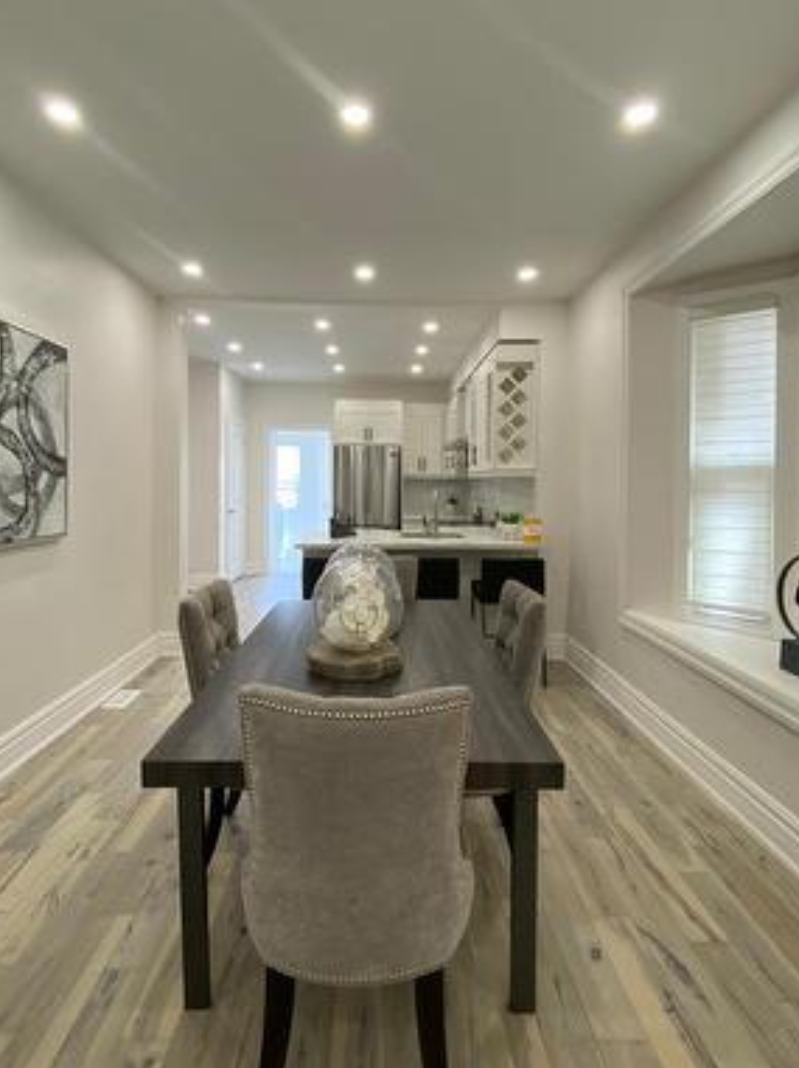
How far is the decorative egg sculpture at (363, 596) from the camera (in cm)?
199.6
